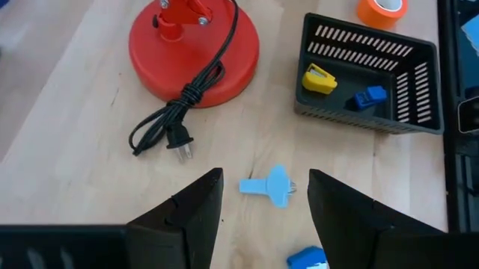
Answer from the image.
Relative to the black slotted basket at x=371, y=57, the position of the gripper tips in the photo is lower.
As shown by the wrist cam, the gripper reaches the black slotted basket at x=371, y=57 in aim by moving up.
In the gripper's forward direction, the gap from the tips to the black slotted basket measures 22.0 centimeters.
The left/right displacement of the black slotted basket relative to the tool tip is 15.1 centimeters right.
